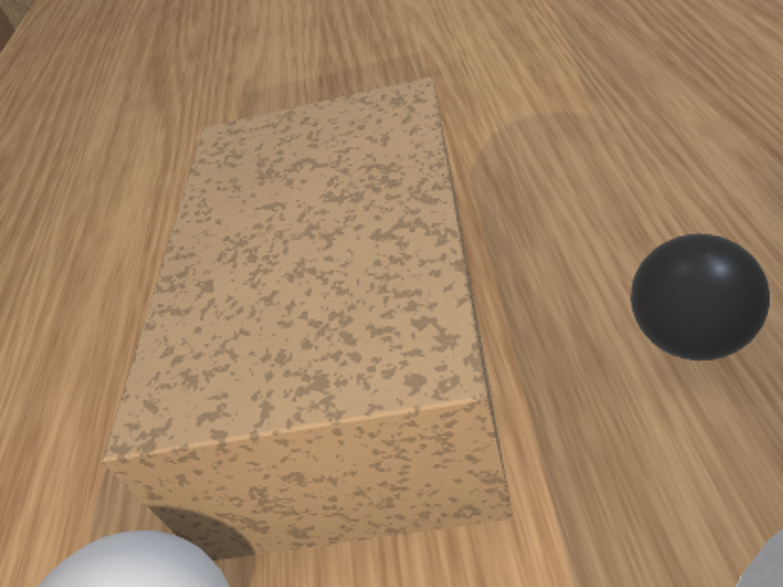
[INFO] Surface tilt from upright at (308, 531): 0 deg
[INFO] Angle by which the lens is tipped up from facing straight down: 45 deg
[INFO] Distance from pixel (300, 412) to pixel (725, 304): 13.2 cm
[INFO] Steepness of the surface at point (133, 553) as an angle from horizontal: 36 deg
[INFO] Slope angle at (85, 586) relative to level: 9 deg
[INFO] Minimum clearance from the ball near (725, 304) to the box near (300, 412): 5.3 cm
